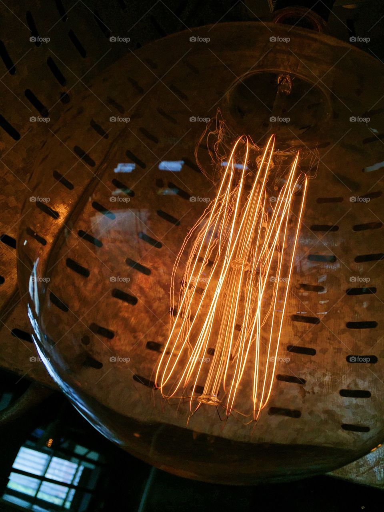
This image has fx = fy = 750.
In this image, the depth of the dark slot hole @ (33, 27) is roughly 312 mm.
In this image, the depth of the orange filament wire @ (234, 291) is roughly 271 mm.
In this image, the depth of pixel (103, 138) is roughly 249 mm.
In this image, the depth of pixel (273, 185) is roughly 284 mm.
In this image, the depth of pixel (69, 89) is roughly 324 mm.
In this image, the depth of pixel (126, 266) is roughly 253 mm.
